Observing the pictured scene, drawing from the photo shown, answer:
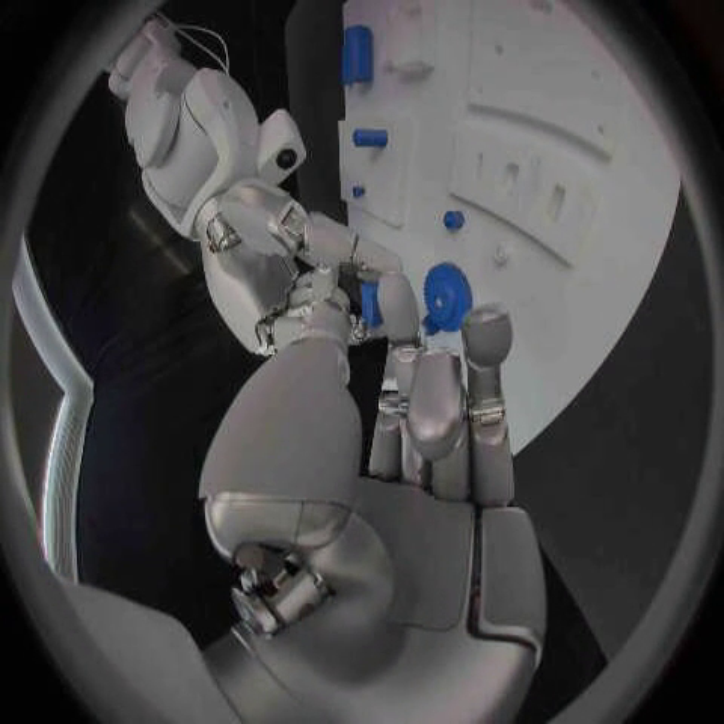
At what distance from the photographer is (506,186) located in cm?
10.7

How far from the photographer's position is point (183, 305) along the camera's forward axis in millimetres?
1094

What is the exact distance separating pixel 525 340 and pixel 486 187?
4.10 inches

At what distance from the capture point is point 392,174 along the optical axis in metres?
0.192

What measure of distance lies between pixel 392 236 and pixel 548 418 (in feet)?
0.786

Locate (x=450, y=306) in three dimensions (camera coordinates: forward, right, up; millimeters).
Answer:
(192, 84, 45)

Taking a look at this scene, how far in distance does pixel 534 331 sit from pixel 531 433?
8.5 centimetres

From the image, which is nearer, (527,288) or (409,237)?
(527,288)

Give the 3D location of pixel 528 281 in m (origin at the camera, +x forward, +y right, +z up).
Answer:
(0.124, 0.125, 0.050)

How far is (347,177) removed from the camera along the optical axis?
0.262m

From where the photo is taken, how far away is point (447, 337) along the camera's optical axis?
229 millimetres

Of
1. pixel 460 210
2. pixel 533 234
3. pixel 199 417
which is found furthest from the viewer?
pixel 199 417

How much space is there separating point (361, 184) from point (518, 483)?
36.4cm

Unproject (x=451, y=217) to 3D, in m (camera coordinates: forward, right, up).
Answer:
(0.151, 0.074, 0.100)

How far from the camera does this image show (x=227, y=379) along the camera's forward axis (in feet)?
2.613

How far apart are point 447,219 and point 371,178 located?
130 mm

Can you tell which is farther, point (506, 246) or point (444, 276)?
point (444, 276)

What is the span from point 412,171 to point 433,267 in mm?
87

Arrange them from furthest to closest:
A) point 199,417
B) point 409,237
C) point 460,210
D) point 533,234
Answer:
point 199,417 > point 409,237 > point 460,210 > point 533,234

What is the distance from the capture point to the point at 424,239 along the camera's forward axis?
0.673ft

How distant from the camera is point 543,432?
14.6cm

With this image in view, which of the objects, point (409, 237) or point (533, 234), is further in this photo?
point (409, 237)

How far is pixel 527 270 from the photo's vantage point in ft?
0.402
